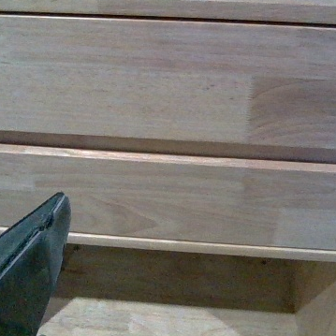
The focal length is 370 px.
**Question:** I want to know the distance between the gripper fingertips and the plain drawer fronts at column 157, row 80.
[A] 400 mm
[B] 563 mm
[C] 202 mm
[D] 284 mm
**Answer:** D

